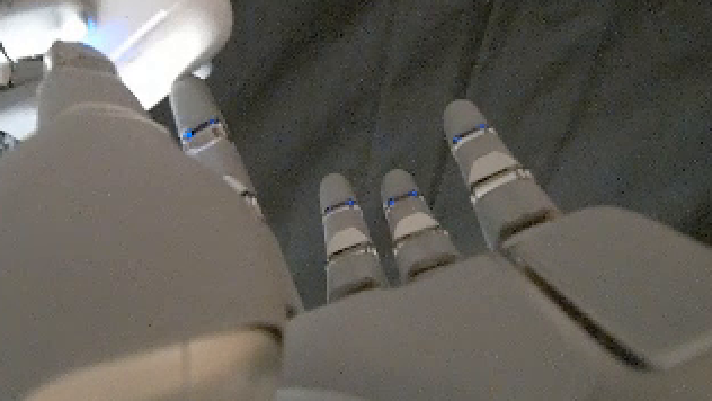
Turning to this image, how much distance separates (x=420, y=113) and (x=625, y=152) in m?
0.20

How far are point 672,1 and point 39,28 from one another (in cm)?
52.1

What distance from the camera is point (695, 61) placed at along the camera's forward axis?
19.23 inches

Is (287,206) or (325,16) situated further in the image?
(287,206)

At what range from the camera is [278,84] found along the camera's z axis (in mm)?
628

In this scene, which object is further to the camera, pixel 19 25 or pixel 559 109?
pixel 559 109

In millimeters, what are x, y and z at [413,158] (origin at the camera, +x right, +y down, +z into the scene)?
(63, -45, 591)

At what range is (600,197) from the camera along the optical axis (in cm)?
54.0

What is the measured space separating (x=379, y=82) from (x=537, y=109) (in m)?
0.17

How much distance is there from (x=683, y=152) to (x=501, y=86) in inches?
6.75

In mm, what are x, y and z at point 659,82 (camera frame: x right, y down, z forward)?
(278, -103, 501)

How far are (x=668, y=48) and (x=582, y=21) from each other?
0.07 m

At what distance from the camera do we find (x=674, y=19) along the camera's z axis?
485mm

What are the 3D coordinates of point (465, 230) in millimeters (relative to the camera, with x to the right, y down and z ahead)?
(120, 30, 591)

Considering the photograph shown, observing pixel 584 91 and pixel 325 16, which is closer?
pixel 584 91

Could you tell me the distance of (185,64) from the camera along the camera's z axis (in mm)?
174

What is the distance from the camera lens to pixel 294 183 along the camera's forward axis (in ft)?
2.13

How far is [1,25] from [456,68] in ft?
1.54

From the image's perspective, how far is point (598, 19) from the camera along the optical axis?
0.50m

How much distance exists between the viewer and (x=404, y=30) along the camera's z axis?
1.847ft

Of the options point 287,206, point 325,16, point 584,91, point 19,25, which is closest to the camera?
point 19,25

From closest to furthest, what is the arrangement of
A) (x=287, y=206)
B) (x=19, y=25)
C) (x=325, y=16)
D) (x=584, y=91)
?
(x=19, y=25) < (x=584, y=91) < (x=325, y=16) < (x=287, y=206)

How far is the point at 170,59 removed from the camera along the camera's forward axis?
171 mm
